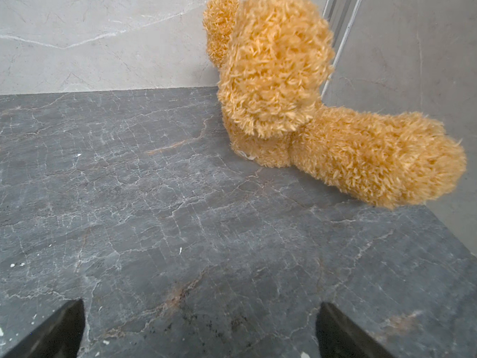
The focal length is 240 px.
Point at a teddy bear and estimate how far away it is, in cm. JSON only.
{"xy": [389, 160], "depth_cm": 17.3}
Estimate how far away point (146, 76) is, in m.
0.407
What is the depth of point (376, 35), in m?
0.346
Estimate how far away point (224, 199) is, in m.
0.246
